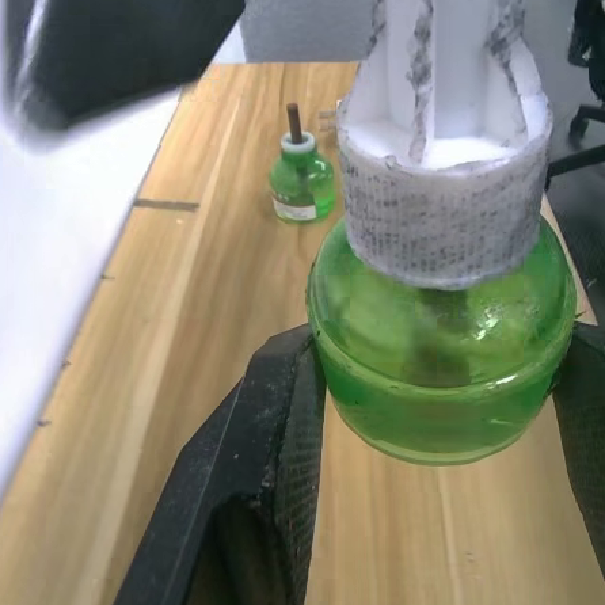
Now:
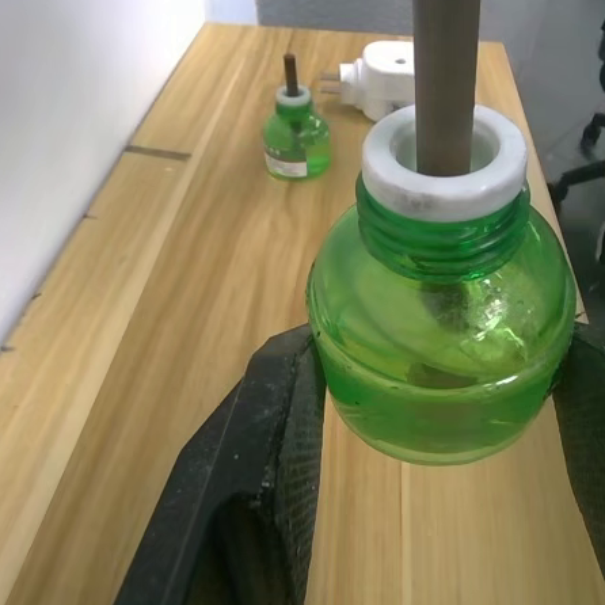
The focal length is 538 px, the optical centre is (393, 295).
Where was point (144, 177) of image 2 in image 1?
[156, 231]
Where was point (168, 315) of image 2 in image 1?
[197, 375]
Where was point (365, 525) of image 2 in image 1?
[415, 576]
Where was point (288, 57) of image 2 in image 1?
[290, 106]
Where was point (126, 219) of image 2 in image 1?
[144, 277]
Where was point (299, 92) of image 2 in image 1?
[303, 139]
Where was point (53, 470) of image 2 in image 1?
[103, 545]
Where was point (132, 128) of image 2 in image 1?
[139, 180]
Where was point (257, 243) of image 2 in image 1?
[275, 292]
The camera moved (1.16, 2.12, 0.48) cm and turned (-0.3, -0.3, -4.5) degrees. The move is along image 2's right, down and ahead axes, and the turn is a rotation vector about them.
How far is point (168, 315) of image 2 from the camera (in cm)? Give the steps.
In image 1: (197, 375)
Lens distortion: small
Corrected for the turn = (197, 375) rotated by (0.3, 0.3, 4.5) degrees = (195, 357)
Disparity in y = 357 - 315 = 42 px
Pixels from centre = 357 - 295 = 62 px
Depth = (focal length * move down - pixels from centre * move ahead) / disparity = (538 * 2.12 - 62 * 0.48) / 42 = (1140.56 - 29.76) / 42 = 1110.8 / 42 = 26.4 cm
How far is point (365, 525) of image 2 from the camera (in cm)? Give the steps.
In image 1: (415, 576)
Lens distortion: small
Corrected for the turn = (415, 576) rotated by (0.3, 0.3, 4.5) degrees = (396, 573)
Disparity in y = 573 - 525 = 48 px
Pixels from centre = 573 - 295 = 278 px
Depth = (focal length * move down - pixels from centre * move ahead) / disparity = (538 * 2.12 - 278 * 0.48) / 48 = (1140.56 - 133.44) / 48 = 1007.12 / 48 = 21.0 cm
